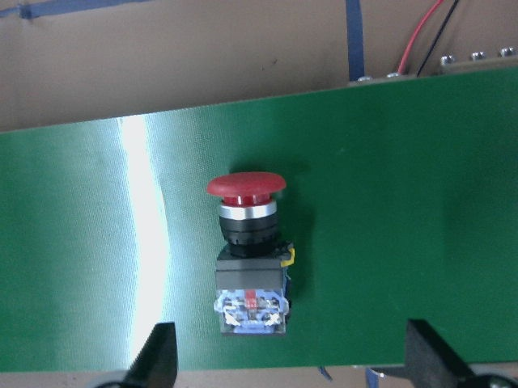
**how to center the jaws on the red-capped button at column 241, row 189? left or right, up or down, how much
A rough figure will do.**
Left 2 centimeters / up 6 centimeters.

**how far do I still have to push forward to be even with the red-capped button at column 241, row 189
A rough figure will do.**
2 centimeters.

